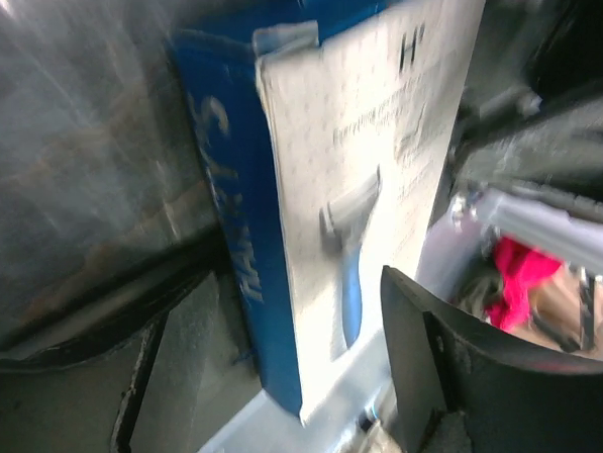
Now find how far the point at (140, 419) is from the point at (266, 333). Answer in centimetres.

I get 8.4 centimetres.

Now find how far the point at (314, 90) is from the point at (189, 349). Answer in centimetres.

I get 8.1 centimetres.

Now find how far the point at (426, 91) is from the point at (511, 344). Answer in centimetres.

I get 8.9 centimetres.

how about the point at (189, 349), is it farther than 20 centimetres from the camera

no

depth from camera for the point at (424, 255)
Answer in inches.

Approximately 16.9 inches.

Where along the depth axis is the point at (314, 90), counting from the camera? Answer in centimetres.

8.9 centimetres, roughly.

